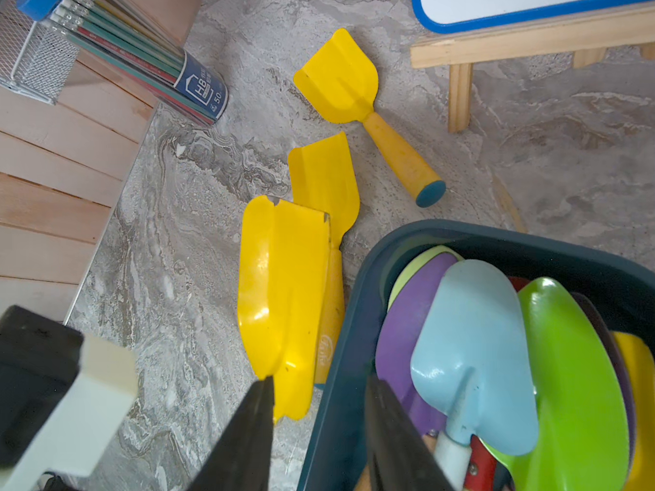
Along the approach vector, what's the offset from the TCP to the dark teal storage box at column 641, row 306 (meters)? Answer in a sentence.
The forward distance from the fingertips along the approach axis to the dark teal storage box at column 641, row 306 is 0.066 meters.

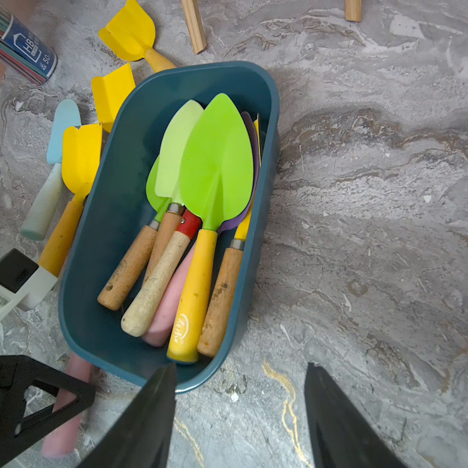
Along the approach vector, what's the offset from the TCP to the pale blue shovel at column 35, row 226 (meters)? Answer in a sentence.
The forward distance from the fingertips along the approach axis to the pale blue shovel at column 35, row 226 is 0.216 meters.

